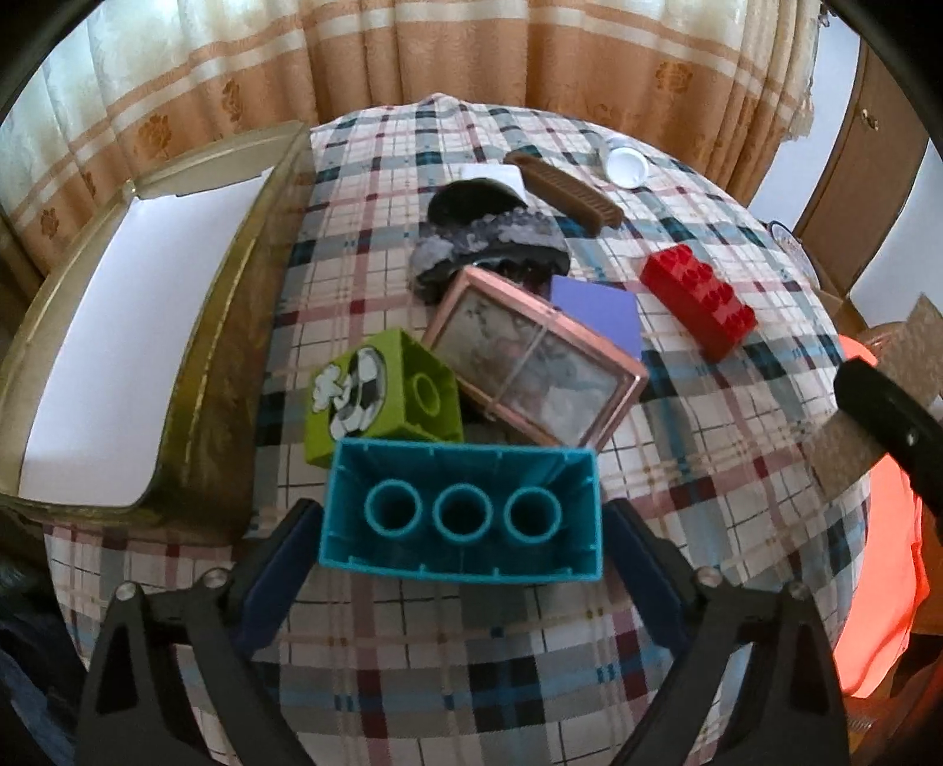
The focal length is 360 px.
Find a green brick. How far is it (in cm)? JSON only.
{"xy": [383, 401], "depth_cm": 8.8}
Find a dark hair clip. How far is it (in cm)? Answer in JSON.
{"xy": [490, 248], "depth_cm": 14.1}
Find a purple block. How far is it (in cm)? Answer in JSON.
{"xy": [599, 316], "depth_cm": 13.0}
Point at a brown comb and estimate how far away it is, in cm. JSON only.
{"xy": [563, 189], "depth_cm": 19.1}
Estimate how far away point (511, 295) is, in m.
0.114
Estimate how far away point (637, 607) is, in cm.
7.5
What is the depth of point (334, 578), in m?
0.102
